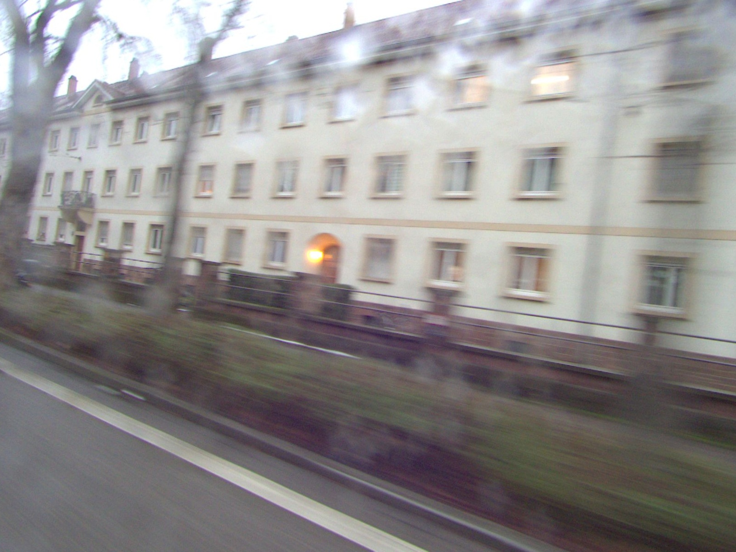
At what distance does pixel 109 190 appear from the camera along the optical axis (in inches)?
1124

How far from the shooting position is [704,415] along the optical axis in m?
6.32

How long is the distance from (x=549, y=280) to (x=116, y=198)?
2513 centimetres

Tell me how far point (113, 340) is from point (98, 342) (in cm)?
33

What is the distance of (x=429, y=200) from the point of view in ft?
52.4

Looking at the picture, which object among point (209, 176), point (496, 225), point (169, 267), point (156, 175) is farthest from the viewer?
point (156, 175)

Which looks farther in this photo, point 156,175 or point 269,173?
point 156,175

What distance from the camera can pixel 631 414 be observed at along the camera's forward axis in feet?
22.3

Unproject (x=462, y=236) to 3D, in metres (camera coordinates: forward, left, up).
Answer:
(15.13, -3.15, 1.27)

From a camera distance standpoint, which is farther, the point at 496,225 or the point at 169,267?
the point at 496,225

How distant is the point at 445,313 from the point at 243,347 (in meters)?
4.28

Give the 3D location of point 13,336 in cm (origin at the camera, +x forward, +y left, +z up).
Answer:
(774, 593, -97)

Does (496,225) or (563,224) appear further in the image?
(496,225)

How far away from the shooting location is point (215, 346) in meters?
5.58

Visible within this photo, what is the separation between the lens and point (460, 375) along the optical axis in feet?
27.4

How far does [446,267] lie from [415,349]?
23.0 ft

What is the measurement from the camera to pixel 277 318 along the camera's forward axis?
11.1 m

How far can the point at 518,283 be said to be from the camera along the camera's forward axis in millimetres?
14505

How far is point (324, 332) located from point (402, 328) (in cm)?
608

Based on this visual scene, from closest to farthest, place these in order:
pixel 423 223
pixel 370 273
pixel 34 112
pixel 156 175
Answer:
pixel 34 112 < pixel 423 223 < pixel 370 273 < pixel 156 175

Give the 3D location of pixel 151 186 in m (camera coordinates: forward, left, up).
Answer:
(25.54, 11.97, 4.74)

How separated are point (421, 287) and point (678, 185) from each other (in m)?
12.3

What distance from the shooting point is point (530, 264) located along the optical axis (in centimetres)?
1397
